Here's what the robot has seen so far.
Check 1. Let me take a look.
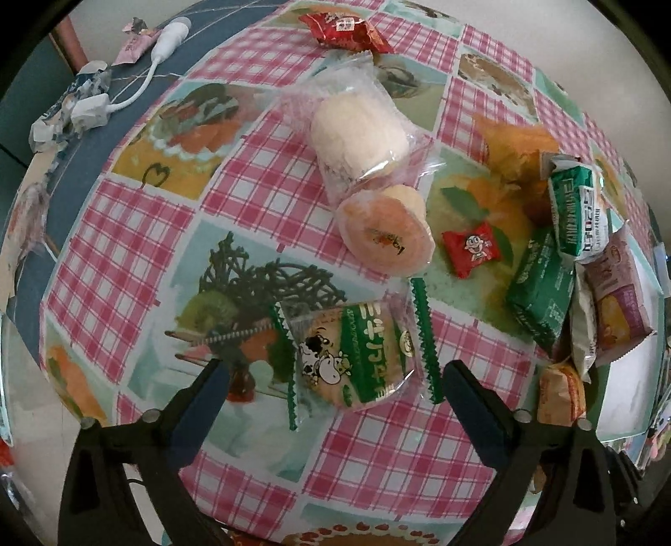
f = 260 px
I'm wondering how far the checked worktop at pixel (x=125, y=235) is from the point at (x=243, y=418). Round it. 14 cm
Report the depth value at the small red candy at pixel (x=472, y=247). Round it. 13 cm
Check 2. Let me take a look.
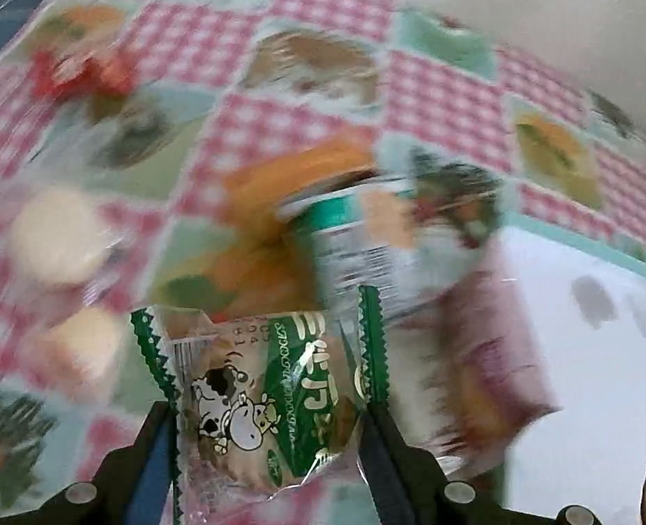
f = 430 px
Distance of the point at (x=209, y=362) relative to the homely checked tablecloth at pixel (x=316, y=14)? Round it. 39 cm
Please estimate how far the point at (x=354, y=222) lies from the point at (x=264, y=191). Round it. 6 cm
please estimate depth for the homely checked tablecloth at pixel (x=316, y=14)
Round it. 38 cm
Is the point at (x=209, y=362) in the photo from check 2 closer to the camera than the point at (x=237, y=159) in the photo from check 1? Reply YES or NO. YES
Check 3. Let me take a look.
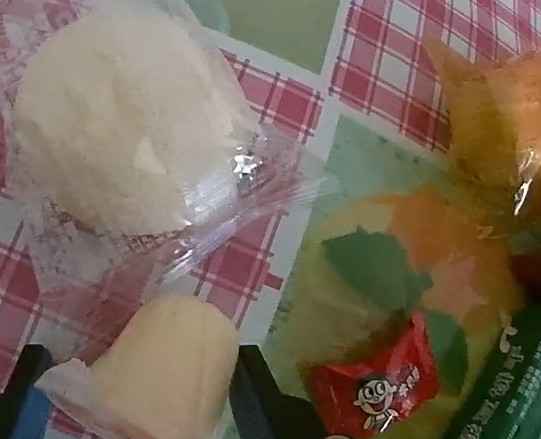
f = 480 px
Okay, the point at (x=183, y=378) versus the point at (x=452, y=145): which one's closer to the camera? the point at (x=183, y=378)
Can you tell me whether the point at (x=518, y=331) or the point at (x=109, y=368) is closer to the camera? the point at (x=109, y=368)
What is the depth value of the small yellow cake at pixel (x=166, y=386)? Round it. 9 cm
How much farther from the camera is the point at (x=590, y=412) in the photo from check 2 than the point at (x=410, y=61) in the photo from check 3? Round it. 8 cm
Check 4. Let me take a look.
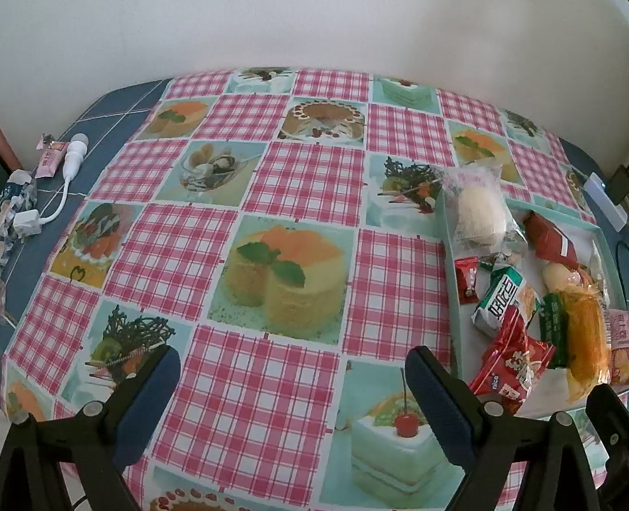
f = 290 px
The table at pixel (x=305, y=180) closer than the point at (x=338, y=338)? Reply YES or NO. NO
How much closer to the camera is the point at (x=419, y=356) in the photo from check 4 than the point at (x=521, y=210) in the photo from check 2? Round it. 22 cm
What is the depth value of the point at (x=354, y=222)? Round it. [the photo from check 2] 19 cm
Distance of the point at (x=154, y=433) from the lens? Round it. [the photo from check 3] 8 cm
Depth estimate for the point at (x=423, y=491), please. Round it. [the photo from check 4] 15 cm
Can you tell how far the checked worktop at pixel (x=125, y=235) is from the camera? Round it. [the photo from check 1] 13 cm
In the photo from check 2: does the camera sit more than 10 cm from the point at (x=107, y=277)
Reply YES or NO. YES
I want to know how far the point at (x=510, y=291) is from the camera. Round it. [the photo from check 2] 19 cm
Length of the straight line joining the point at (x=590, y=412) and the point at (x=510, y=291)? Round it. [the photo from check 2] 14 cm
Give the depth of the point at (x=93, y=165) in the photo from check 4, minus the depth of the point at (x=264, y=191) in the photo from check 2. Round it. 13 cm
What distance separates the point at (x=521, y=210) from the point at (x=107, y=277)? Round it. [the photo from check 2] 30 cm
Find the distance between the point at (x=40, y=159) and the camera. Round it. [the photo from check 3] 9 cm
